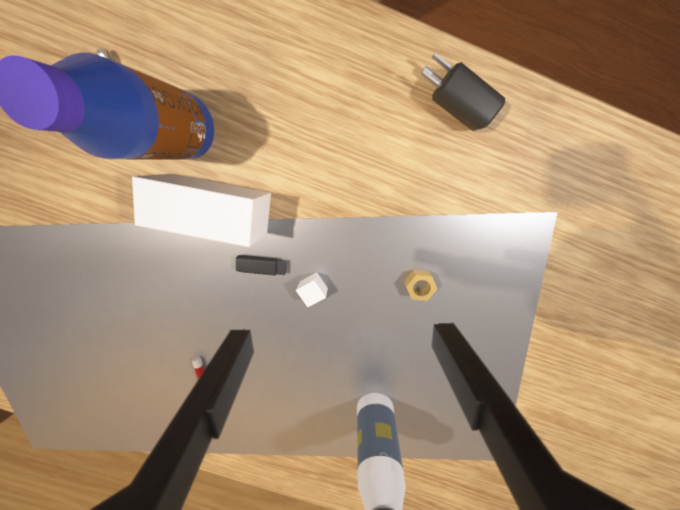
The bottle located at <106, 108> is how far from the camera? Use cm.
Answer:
14.8 cm
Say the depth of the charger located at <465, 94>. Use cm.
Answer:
20.0 cm
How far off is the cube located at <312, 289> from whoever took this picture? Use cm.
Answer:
26.3 cm
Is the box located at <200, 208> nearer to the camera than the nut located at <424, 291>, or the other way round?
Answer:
the box
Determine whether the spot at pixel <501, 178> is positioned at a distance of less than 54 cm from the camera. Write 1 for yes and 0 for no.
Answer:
1
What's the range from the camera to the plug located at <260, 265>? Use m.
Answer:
0.269 m
